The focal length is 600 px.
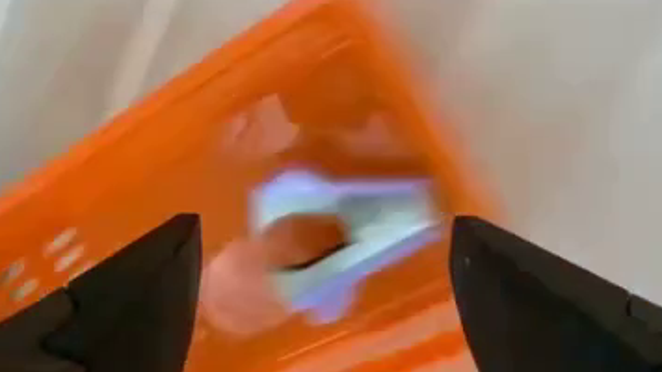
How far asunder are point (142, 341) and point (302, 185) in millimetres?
125

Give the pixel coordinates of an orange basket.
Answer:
(132, 224)

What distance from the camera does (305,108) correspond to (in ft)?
0.617

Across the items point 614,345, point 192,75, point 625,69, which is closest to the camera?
point 614,345

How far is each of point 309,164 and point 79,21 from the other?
0.096m

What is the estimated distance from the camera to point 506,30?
181 millimetres

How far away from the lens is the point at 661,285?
0.198 metres

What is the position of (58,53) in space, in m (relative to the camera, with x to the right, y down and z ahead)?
(-0.098, -0.048, 0.204)

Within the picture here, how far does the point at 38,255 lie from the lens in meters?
0.194

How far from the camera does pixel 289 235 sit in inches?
7.93

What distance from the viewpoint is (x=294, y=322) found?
0.214 meters

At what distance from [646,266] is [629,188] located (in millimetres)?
26

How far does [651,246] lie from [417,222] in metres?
0.071

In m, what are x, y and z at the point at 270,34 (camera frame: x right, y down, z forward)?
(-0.014, -0.034, 0.132)

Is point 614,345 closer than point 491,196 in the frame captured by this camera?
Yes

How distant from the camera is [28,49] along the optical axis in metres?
0.205

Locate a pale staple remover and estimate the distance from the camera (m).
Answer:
[339, 214], 0.195 m

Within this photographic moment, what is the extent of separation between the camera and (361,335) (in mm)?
206
